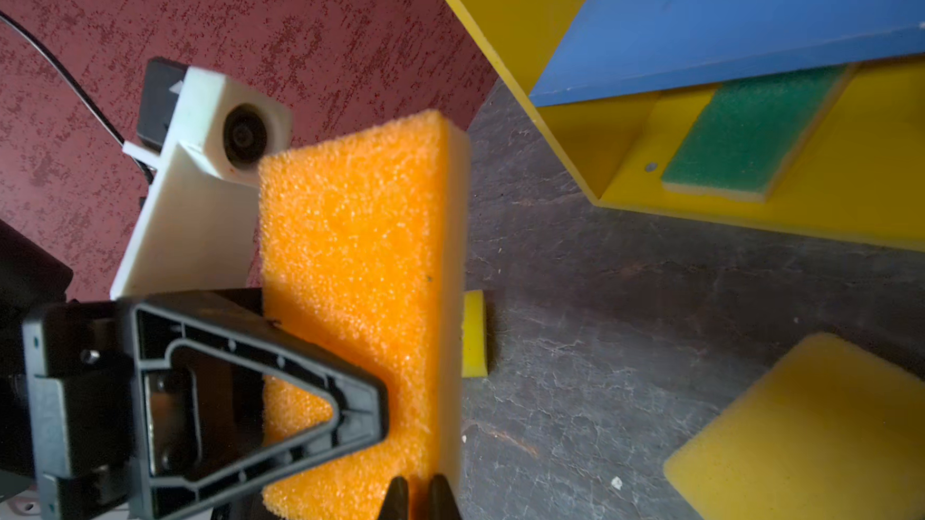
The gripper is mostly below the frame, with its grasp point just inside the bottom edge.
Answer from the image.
gripper tip distance to the green sponge at [761, 115]: 13.3 in
gripper tip distance to the orange sponge at [364, 199]: 3.0 in
